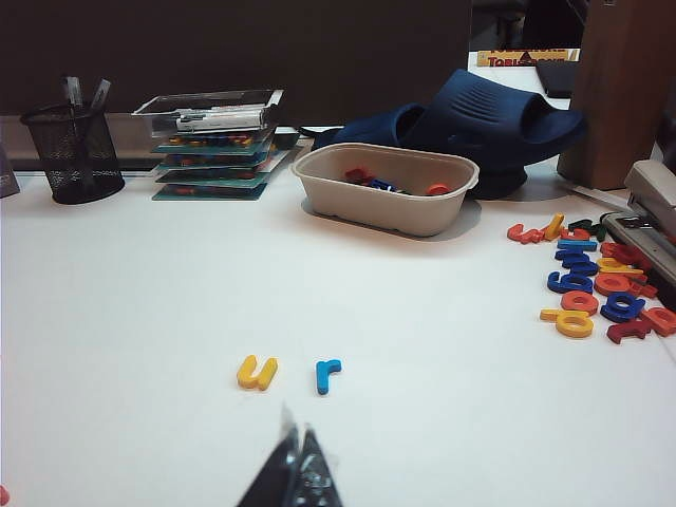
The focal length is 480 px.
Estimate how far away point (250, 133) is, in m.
0.60
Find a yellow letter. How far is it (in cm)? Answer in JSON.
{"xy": [256, 373], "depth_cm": 31.6}
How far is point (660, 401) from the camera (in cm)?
28.0
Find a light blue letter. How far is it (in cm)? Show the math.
Position in the image: (323, 374)
Endpoints: (328, 361), (328, 391)
Apparent size = 391 - 361 = 30 px
Real size ≈ 2.0 cm
Depth = focal length · real size / apparent size = 480 · 2.0 / 30 = 32.0 cm
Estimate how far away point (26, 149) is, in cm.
77.3
